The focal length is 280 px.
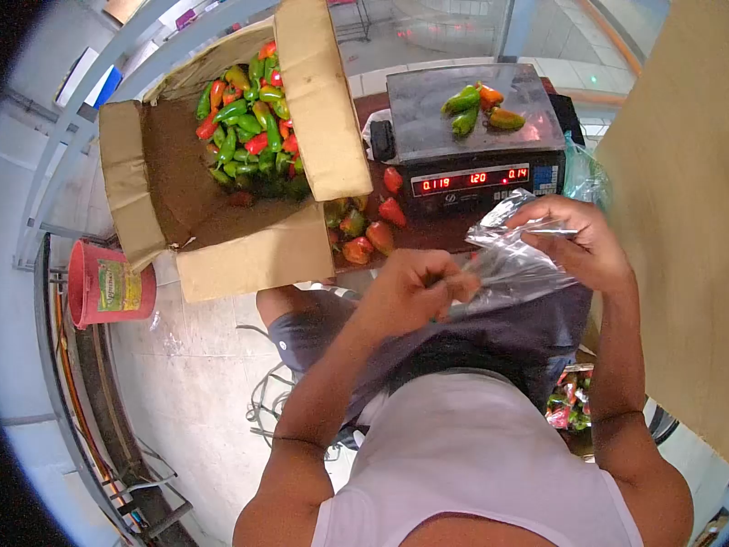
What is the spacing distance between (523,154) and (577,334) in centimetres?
36.3

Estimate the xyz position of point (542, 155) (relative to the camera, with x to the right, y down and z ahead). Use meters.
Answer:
(0.346, -0.233, 0.436)

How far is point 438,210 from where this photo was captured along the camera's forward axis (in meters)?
0.535

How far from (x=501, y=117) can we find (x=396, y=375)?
508 mm

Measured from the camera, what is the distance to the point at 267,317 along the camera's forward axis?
56.3 centimetres

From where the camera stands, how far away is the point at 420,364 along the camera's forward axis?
1.513 feet

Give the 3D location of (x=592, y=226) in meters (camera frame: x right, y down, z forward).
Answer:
(0.196, -0.039, 0.182)

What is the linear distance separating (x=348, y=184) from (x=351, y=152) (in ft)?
0.131

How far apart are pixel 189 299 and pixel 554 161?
750 mm

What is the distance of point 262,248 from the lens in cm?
38.0

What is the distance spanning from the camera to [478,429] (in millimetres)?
257

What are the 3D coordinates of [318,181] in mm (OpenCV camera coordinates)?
(-60, -115, 340)

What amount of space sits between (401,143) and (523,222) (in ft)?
1.083

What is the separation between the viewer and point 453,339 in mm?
452

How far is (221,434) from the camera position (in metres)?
1.211

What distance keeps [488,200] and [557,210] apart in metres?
0.336

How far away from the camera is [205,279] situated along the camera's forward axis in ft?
1.357

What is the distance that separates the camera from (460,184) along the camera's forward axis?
49.9 cm
